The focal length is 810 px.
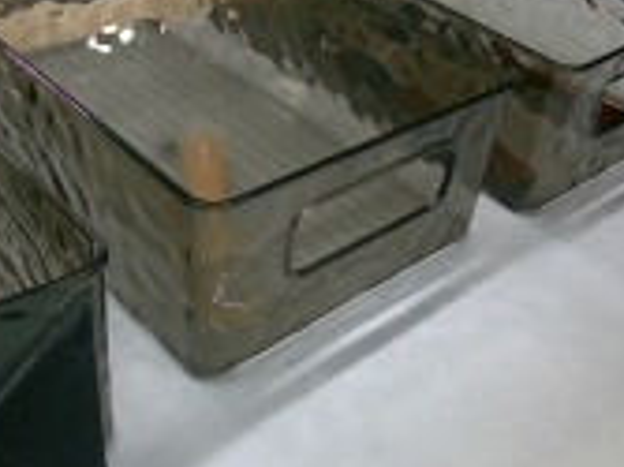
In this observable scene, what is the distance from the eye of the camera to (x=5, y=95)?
31.6cm

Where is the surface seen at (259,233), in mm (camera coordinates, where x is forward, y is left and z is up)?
(255, 16, 0)

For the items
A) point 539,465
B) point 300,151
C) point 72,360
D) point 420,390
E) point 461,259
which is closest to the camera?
point 72,360

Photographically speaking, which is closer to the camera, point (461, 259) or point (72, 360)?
point (72, 360)

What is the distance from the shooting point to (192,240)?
24.5 centimetres

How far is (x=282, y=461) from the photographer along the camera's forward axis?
258 millimetres

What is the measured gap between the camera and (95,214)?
293 mm

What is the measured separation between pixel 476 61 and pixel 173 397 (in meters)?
0.177

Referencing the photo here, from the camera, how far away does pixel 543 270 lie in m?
0.347

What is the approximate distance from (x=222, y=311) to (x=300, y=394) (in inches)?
1.69

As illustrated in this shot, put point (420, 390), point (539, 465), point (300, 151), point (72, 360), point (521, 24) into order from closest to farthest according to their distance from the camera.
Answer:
point (72, 360), point (539, 465), point (420, 390), point (300, 151), point (521, 24)

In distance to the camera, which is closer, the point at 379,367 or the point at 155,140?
the point at 379,367

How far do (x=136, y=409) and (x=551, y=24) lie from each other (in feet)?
1.192

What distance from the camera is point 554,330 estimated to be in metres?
0.318

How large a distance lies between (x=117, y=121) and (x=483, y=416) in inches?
9.23

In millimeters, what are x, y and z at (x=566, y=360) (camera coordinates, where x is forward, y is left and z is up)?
(305, -98, -49)

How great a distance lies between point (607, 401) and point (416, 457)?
0.079m

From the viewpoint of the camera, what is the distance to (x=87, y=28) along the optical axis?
1.563 ft

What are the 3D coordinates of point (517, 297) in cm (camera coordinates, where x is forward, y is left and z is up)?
(33.2, -8.6, -2.7)

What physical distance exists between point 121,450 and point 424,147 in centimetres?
14.6

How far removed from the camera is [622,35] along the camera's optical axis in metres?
0.468

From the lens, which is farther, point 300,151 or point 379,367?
point 300,151

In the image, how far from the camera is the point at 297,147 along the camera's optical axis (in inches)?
15.88
